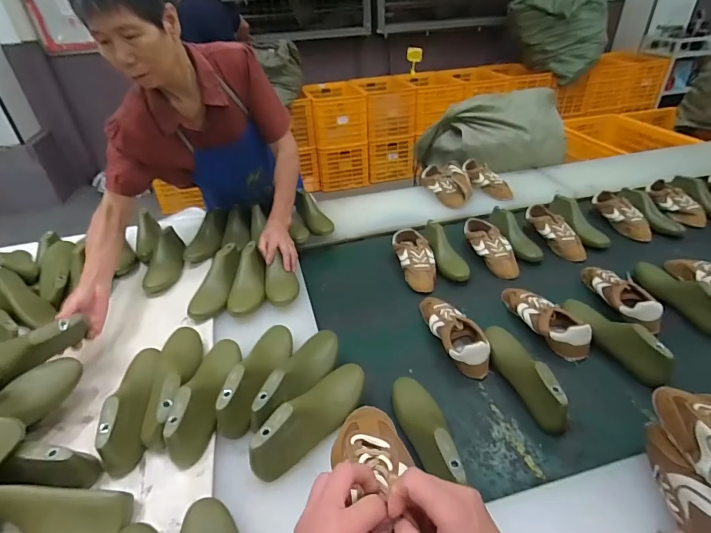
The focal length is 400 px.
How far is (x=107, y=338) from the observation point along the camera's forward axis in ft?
3.032

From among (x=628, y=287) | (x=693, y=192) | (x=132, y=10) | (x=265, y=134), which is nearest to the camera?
(x=132, y=10)

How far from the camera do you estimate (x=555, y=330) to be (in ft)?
2.951

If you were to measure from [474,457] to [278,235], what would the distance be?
2.252 feet

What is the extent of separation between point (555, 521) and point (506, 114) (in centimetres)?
147.6

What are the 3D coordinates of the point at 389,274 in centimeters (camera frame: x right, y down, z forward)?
(9.8, 2.2, 115.1)

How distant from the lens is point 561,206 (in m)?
1.323

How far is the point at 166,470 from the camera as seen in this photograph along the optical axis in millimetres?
652

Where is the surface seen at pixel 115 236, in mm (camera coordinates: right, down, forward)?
(-601, -76, 1000)

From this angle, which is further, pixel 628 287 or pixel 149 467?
pixel 628 287

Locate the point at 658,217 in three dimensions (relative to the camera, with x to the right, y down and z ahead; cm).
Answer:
(97.6, -15.8, 128.6)

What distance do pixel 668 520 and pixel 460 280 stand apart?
0.630m

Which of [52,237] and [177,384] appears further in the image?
[52,237]

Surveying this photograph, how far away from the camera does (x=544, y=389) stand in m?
0.720

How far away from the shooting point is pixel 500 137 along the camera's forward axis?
1630 mm

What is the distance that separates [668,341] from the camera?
3.315ft

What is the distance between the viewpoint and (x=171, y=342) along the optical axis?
32.31 inches

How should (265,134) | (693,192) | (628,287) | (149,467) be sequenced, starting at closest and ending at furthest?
(149,467)
(628,287)
(265,134)
(693,192)

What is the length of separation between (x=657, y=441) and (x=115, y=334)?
1078mm

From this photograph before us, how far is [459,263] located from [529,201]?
0.460 metres

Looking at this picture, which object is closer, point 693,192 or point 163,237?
point 163,237

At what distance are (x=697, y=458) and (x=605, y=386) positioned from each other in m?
0.278

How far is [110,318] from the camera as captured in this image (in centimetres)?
97.5
